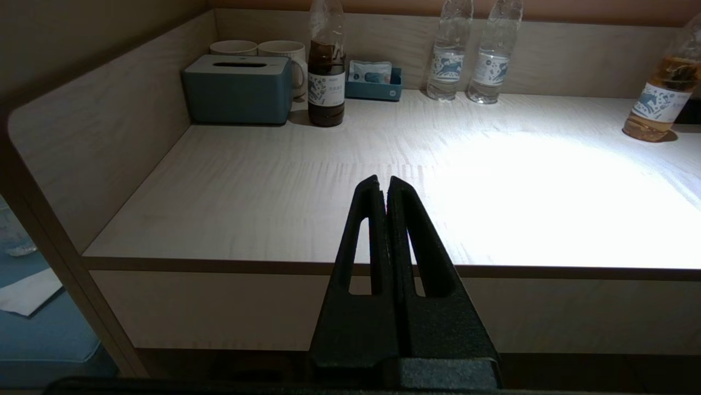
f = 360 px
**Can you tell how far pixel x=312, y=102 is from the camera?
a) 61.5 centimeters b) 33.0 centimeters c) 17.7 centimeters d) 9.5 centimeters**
a

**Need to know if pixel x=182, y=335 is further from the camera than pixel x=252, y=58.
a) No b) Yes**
a

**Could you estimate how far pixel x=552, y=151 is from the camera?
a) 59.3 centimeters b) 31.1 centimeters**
a

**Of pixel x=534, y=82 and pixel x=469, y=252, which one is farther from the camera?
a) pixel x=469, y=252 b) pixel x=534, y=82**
b

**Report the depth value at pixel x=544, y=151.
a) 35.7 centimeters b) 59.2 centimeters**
b

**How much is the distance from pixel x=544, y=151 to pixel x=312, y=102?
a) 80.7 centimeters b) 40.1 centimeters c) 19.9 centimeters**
b

